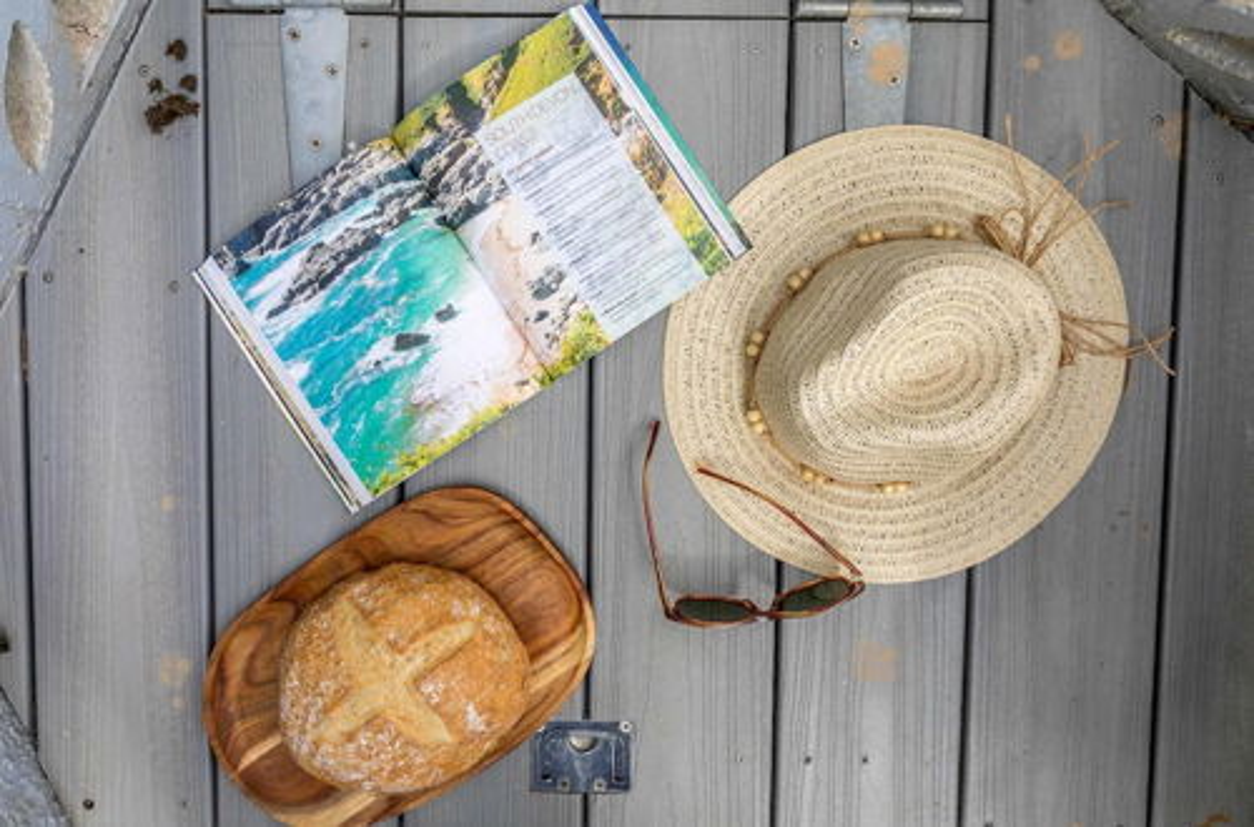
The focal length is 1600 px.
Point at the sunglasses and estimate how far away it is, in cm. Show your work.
Location: (738, 605)
Endpoints: (645, 525), (833, 607)
Size in the image = sqrt((833 - 645)**2 + (607 - 525)**2) = 205 px
True size ~ 15.4 cm
Depth = focal length * true size / size in the image = 1600 * 15.4 / 205 = 120.2 cm
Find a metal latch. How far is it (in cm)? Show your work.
Location: (583, 758)
Endpoints: (532, 760), (630, 753)
Size in the image = sqrt((630 - 532)**2 + (760 - 753)**2) = 98 px
True size ~ 7.5 cm
Depth = focal length * true size / size in the image = 1600 * 7.5 / 98 = 122.4 cm
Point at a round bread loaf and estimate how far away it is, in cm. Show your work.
Location: (400, 680)
Endpoints: (279, 725), (517, 635)
Size in the image = sqrt((517 - 279)**2 + (725 - 635)**2) = 254 px
True size ~ 18.1 cm
Depth = focal length * true size / size in the image = 1600 * 18.1 / 254 = 114.0 cm
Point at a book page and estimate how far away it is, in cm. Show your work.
Location: (372, 322)
Endpoints: (289, 199), (455, 444)
Size in the image = sqrt((455 - 289)**2 + (444 - 199)**2) = 296 px
True size ~ 22.2 cm
Depth = focal length * true size / size in the image = 1600 * 22.2 / 296 = 120.0 cm
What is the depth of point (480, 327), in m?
1.197
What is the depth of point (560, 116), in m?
1.189
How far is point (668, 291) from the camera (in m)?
1.189
